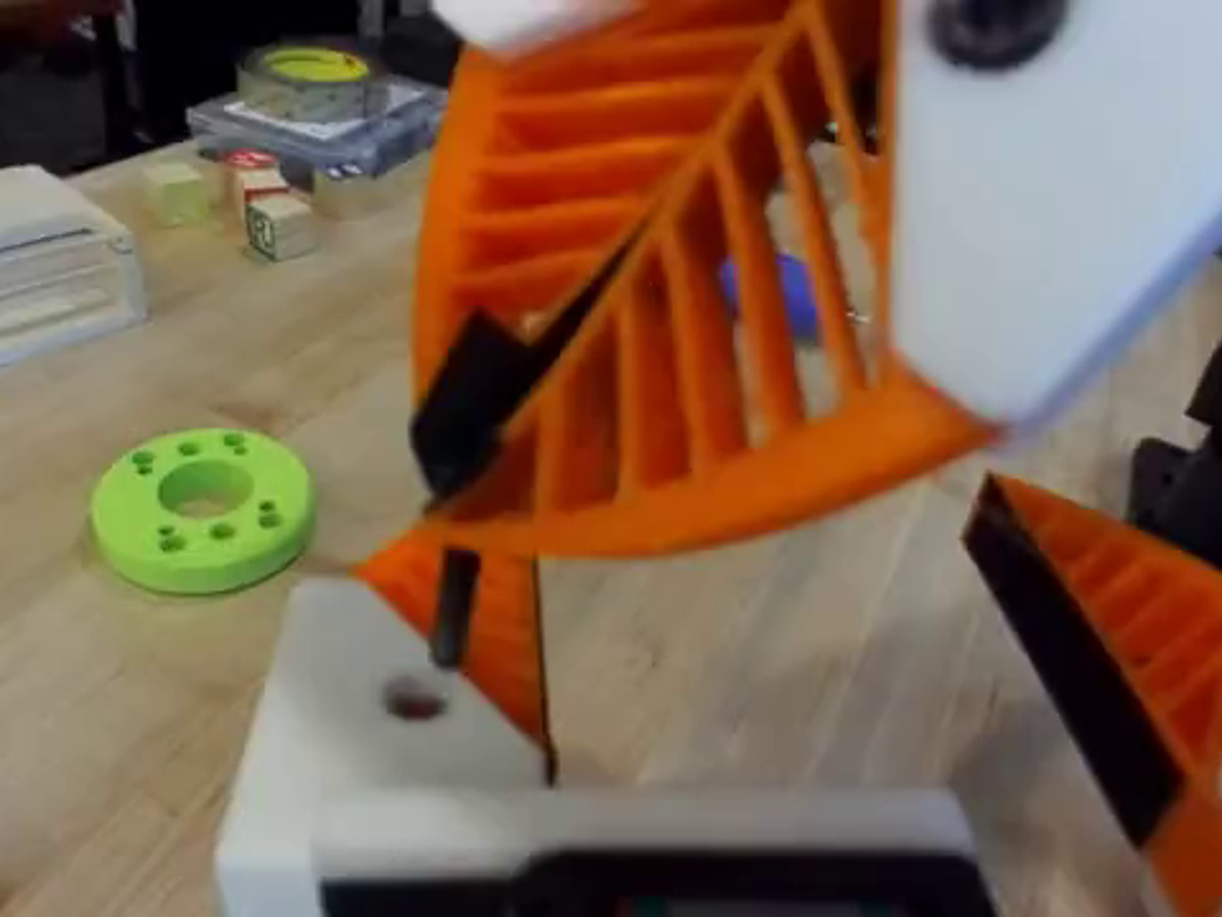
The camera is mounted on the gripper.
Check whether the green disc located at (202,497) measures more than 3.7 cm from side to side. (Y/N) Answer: Y
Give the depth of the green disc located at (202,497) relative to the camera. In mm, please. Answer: ~405 mm
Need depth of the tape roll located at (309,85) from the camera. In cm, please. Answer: ~68.1 cm
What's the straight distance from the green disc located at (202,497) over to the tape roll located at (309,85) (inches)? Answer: ~15.9 in
